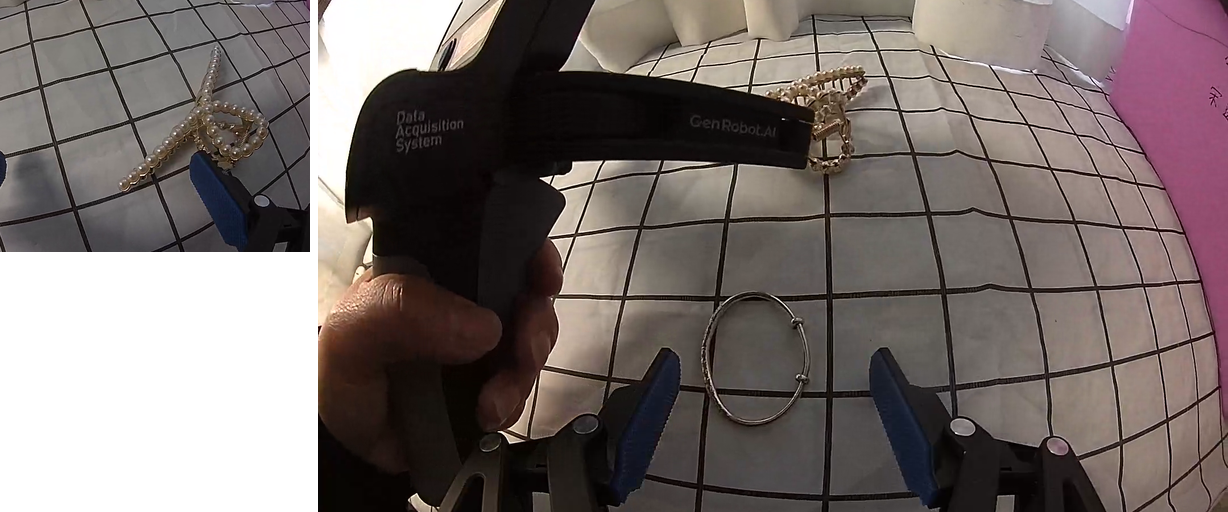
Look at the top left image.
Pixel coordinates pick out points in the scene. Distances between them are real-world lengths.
1. distance from pixel 271,108 to pixel 16,82? Roughly is fine. Answer in a sentence.
The distance of pixel 271,108 from pixel 16,82 is about 19 cm.
2. Pixel 159,105 is how far from pixel 47,172? Roughly is fine. Answer in a sentence.
Measured in 3D, the distance from pixel 47,172 to pixel 159,105 is 8 cm.
3. Now find how far pixel 171,0 is from pixel 237,163. Roughly is fine. Answer in a sentence.
Pixel 237,163 and pixel 171,0 sit about 15 cm from each other.
